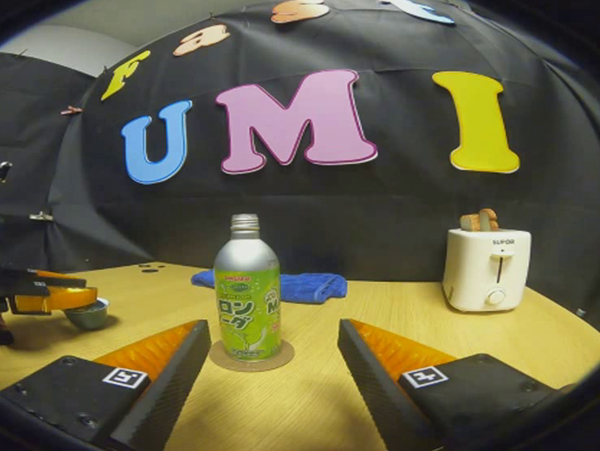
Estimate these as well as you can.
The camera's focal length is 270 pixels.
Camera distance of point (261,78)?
Approximately 0.605 meters
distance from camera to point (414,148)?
Approximately 0.529 meters
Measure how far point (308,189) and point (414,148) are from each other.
Approximately 0.278 meters
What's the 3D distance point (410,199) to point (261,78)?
Approximately 0.529 meters
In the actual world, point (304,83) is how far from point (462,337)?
Approximately 0.692 meters
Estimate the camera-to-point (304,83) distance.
Approximately 0.572 meters
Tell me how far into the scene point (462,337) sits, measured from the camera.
Approximately 0.281 meters
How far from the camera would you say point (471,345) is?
Approximately 0.255 meters
